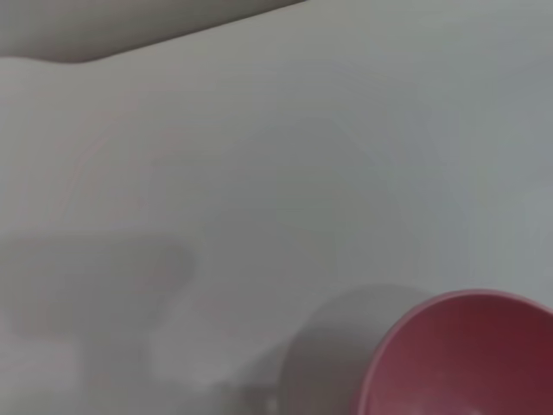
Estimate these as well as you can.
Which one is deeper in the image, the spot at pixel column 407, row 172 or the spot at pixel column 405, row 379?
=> The spot at pixel column 407, row 172.
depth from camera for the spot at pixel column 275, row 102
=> 36.0 cm.
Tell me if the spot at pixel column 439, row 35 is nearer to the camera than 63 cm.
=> Yes.
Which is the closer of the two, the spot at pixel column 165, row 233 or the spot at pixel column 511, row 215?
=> The spot at pixel column 165, row 233.
